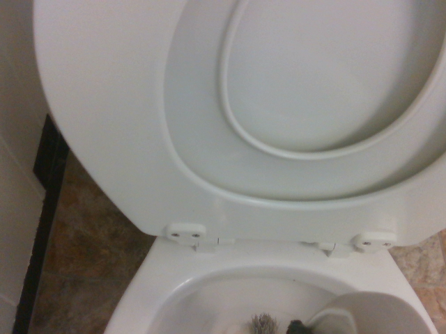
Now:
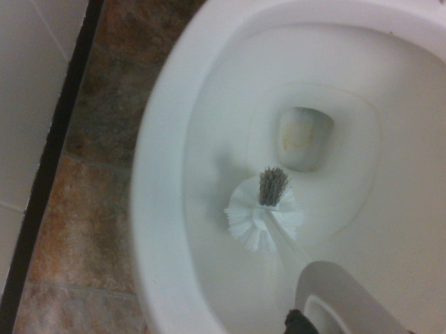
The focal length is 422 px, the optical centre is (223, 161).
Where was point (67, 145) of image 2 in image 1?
out of view
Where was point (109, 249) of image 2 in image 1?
out of view
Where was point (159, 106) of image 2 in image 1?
out of view
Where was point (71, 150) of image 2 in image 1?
out of view
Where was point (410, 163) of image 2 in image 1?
out of view
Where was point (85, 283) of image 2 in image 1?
out of view
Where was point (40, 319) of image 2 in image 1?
out of view
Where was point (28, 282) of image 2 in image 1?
out of view
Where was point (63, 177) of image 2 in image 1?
out of view
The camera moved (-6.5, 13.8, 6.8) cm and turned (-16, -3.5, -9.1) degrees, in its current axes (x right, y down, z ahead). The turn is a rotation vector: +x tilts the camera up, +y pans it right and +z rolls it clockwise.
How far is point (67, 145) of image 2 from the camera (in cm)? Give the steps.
In image 1: out of view, so can't triangulate
Estimated depth ≈ 76.0 cm
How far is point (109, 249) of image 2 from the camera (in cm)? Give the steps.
In image 1: out of view, so can't triangulate
Estimated depth ≈ 74.2 cm
